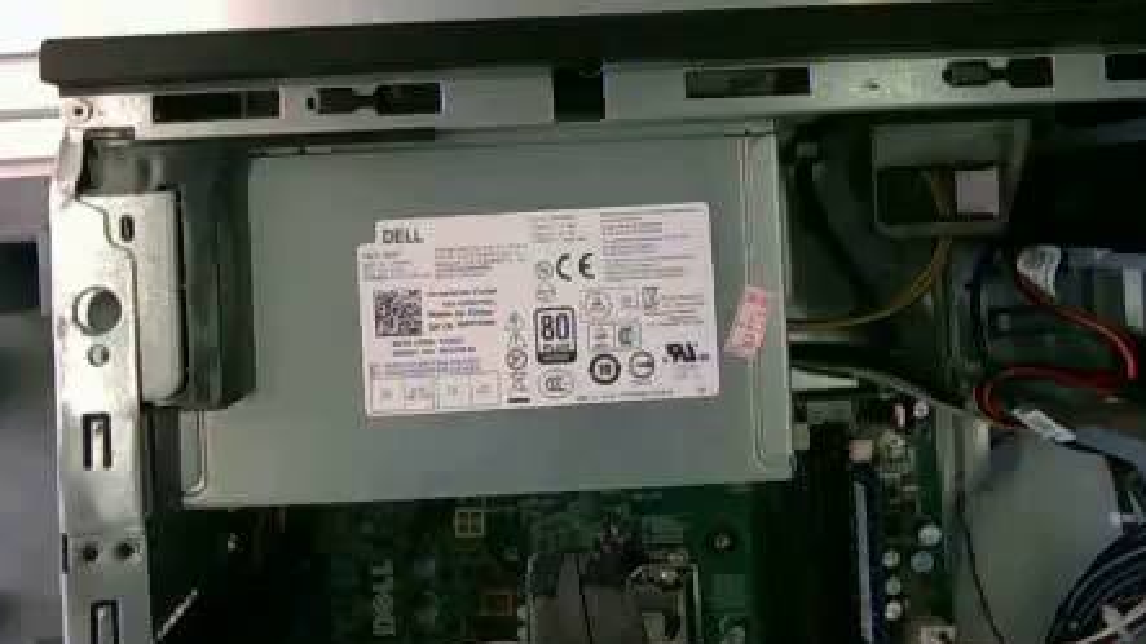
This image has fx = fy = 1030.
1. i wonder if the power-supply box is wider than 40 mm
yes
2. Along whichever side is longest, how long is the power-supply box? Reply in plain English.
Somewhere around 115 mm.
